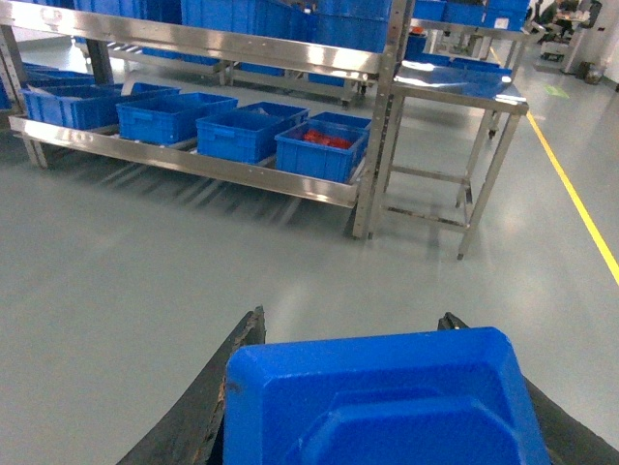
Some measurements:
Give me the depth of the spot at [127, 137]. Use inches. 79 inches.
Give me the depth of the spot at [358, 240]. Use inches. 80 inches.
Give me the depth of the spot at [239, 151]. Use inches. 73 inches.
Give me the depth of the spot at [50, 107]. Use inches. 77 inches.
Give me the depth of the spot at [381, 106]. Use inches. 64 inches.
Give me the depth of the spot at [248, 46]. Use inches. 59 inches.
